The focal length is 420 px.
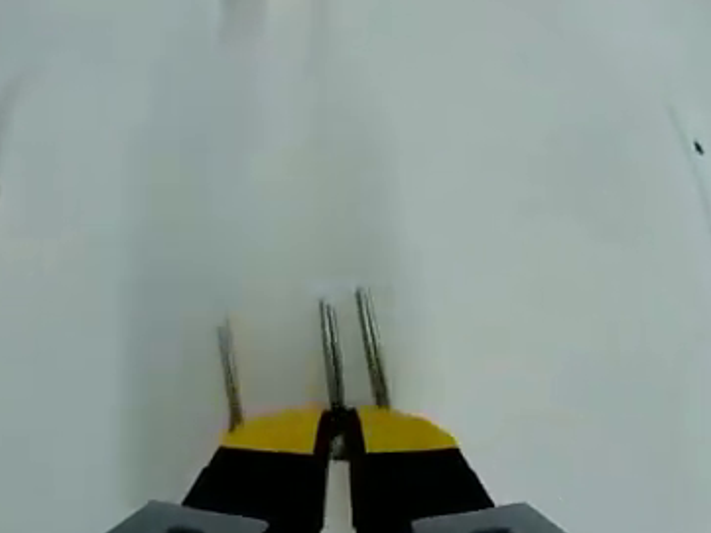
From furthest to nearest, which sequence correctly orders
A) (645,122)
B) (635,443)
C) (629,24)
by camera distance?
(629,24), (645,122), (635,443)

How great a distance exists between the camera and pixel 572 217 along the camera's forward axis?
0.161m

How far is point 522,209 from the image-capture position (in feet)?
0.514

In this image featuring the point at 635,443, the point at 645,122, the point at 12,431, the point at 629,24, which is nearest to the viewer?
the point at 12,431

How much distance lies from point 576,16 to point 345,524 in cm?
29.5

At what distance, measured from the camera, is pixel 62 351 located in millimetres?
112

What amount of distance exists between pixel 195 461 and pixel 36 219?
10.3cm

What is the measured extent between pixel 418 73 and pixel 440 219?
67mm

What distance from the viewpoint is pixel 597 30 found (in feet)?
0.677

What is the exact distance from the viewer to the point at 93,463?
106 mm

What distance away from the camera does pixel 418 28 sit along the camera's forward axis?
0.172 m

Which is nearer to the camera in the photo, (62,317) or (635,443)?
(62,317)

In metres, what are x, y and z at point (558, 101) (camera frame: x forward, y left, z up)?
(0.178, -0.102, 0.079)

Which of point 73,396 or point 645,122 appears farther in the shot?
point 645,122

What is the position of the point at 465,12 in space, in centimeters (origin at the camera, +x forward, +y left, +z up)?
(18.2, -6.0, 13.0)

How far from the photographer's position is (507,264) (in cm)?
14.9

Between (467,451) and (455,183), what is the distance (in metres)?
0.098

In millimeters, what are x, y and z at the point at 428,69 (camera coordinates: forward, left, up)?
(166, -33, 85)

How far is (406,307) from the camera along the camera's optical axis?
138 millimetres

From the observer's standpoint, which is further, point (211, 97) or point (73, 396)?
point (211, 97)

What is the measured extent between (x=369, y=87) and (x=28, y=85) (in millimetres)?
154

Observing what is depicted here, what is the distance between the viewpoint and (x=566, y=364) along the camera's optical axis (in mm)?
144

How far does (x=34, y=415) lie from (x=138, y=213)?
0.083 meters
